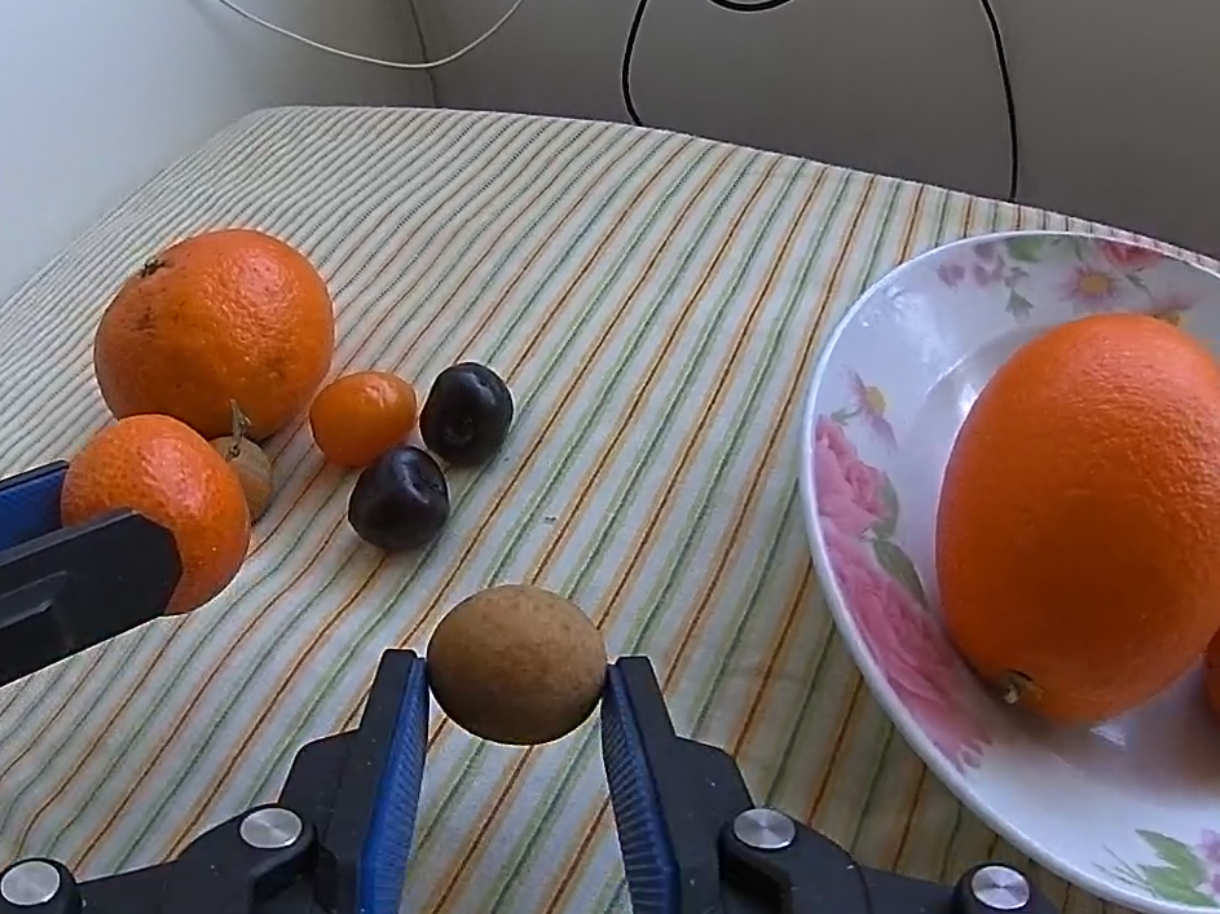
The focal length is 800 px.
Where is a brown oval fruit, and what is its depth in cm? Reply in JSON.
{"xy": [518, 666], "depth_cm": 11.2}
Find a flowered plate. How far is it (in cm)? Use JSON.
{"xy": [1150, 806], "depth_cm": 9.7}
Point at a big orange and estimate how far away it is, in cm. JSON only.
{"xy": [1100, 491], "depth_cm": 9.5}
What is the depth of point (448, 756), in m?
0.152
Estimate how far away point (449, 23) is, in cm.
51.7
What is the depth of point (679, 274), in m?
0.241
